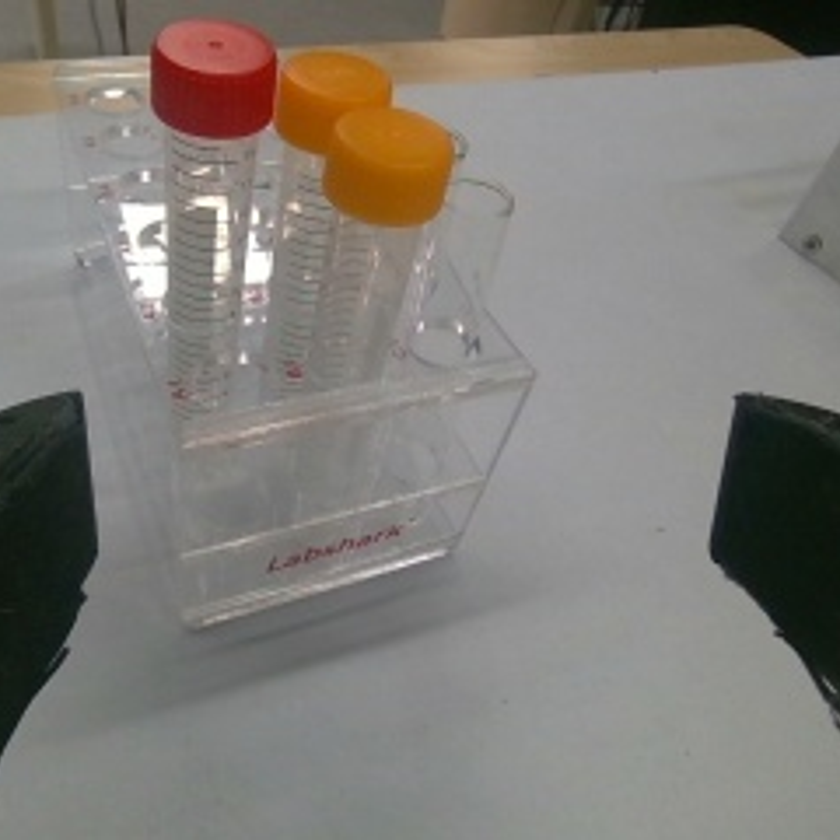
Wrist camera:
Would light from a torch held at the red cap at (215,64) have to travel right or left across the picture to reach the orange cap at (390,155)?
Right.

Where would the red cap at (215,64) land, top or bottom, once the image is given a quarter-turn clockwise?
Top.

